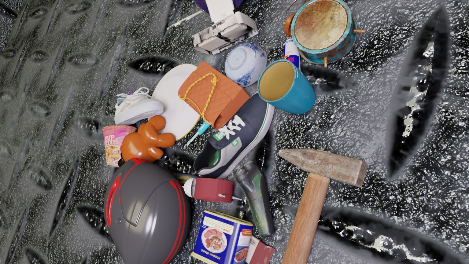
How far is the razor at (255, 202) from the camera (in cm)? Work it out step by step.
Opposite edges: (243, 161), (273, 233)
Actual size across the line of sight ≈ 15.4 cm
Size in pixels = √((273 − 243)² + (233 − 161)²) = 78 px
Focal length ≈ 340 px
Depth = focal length × actual size / size in pixels = 340 × 15.4 / 78 = 67.1 cm
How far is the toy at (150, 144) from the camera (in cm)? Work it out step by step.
Opposite edges: (119, 166), (171, 133)
Actual size across the line of sight ≈ 16.3 cm
Size in pixels = √((171 − 119)² + (166 − 133)²) = 62 px
Depth = focal length × actual size / size in pixels = 340 × 16.3 / 62 = 89.4 cm
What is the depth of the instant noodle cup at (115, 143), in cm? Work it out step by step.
Opposite edges: (117, 125), (117, 167)
Actual size across the line of sight ≈ 12.1 cm
Size in pixels = 167 − 125 = 42 px
Depth = focal length × actual size / size in pixels = 340 × 12.1 / 42 = 98.0 cm
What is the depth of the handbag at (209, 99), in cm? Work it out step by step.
Opposite edges: (190, 74), (234, 113)
Actual size across the line of sight ≈ 14.0 cm
Size in pixels = √((234 − 190)² + (113 − 74)²) = 59 px
Depth = focal length × actual size / size in pixels = 340 × 14.0 / 59 = 80.7 cm
